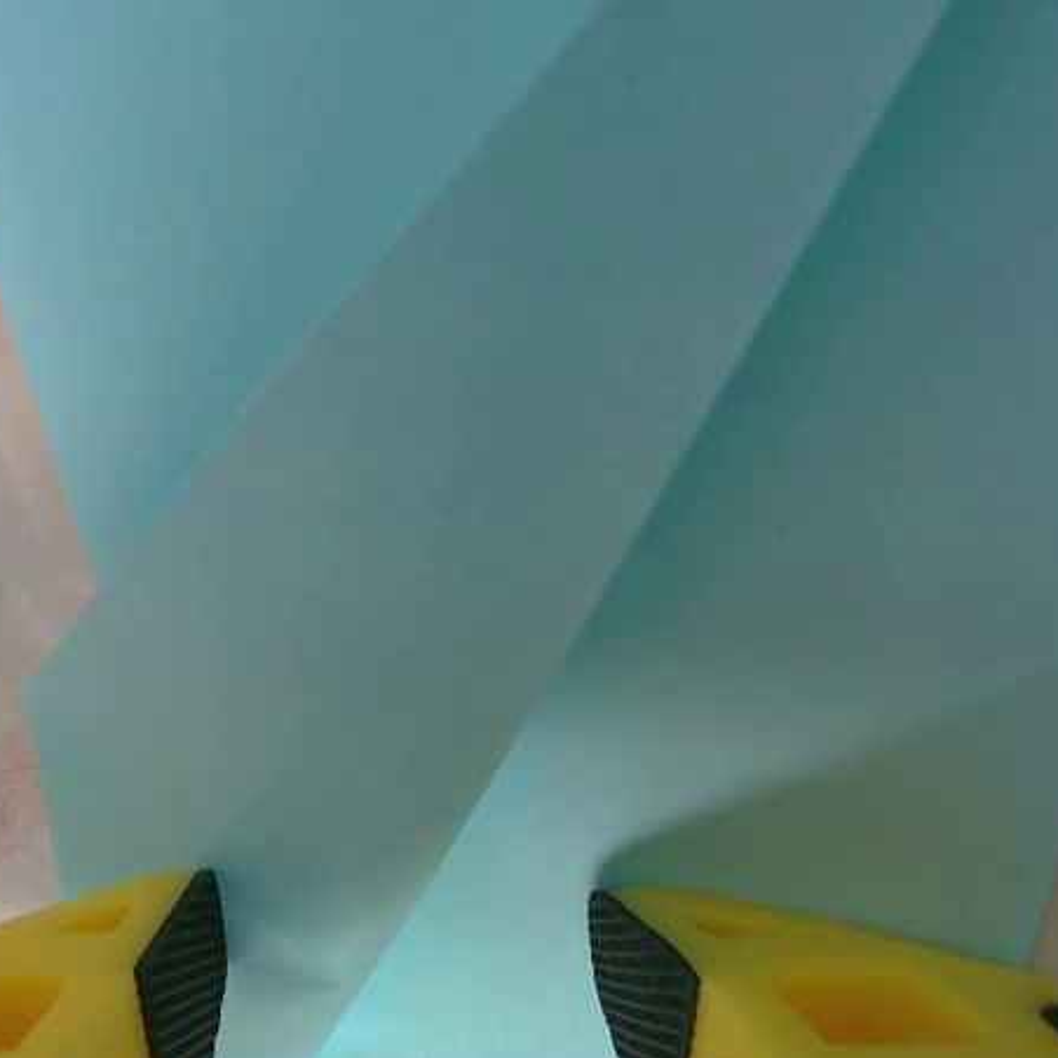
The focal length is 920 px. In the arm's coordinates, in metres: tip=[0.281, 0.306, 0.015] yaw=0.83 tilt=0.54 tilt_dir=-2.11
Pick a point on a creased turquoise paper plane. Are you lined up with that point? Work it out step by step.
Creased turquoise paper plane: at (287, 702)
Going straight down, the gripper lands at: (439, 883)
Offset right in the picture ≈ -0.014 m
Offset up in the picture ≈ 0.021 m
Picture right, in the arm's axes = (cos(yaw), sin(yaw)) = (cos(0.83), sin(0.83)) = (0.675, 0.738)
Picture up, in the arm's axes = (-sin(yaw), cos(yaw)) = (-0.738, 0.675)
Move = offset right * picture right + offset up * picture up = -0.014 * (0.675, 0.738) + 0.021 * (-0.738, 0.675) = (-0.025, 0.004) m
Target = tip + move = (0.281, 0.306) + (-0.025, 0.004) = (0.256, 0.310) m
Distance to move = sqrt((-0.025)^2 + 0.004^2) = 0.025 m
Lined up (within 0.02 m)? 0.025 >= 0.02, so no
